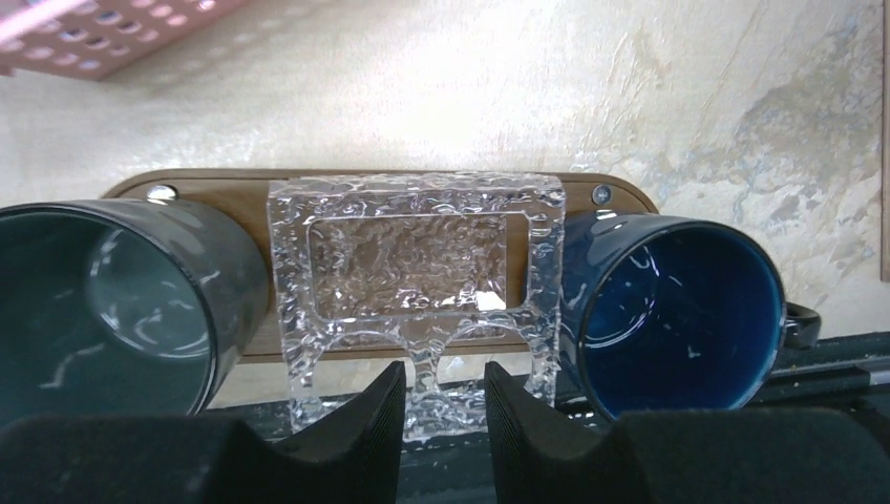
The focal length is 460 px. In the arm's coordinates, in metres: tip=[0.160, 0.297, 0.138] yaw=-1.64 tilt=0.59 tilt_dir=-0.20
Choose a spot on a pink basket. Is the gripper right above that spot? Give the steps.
Pink basket: pixel (79, 39)
Going straight down, the gripper lands at: (441, 347)
Offset right in the image ~ -0.136 m
Offset up in the image ~ 0.116 m
Image right, in the arm's axes = (cos(yaw), sin(yaw)) = (cos(-1.64), sin(-1.64)) = (-0.069, -0.998)
Image up, in the arm's axes = (-sin(yaw), cos(yaw)) = (0.998, -0.069)
Move = offset right * image right + offset up * image up = -0.136 * (-0.069, -0.998) + 0.116 * (0.998, -0.069) = (0.125, 0.128) m
Target = tip + move = (0.160, 0.297) + (0.125, 0.128) = (0.285, 0.425) m
Distance to move = sqrt(0.125**2 + 0.128**2) = 0.179 m
Lined up (within 0.02 m)? 0.179 >= 0.02, so no
